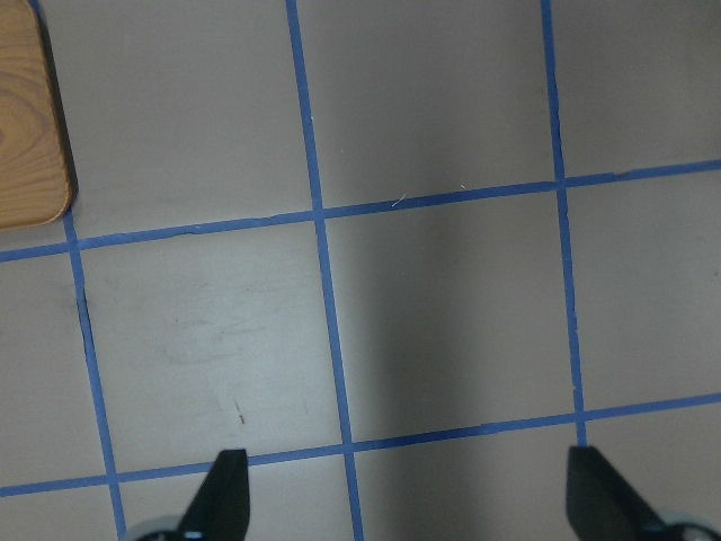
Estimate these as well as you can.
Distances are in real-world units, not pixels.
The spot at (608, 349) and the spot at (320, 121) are 36.9 cm apart.
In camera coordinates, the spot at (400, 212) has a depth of 51.2 cm.
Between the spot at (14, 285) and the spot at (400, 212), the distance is 38.5 cm.
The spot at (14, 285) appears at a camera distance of 50.7 cm.
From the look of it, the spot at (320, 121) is 50.3 cm from the camera.
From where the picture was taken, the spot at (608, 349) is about 53.0 cm away.
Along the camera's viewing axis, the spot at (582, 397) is 53.4 cm out.
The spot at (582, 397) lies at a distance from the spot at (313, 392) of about 27.5 cm.
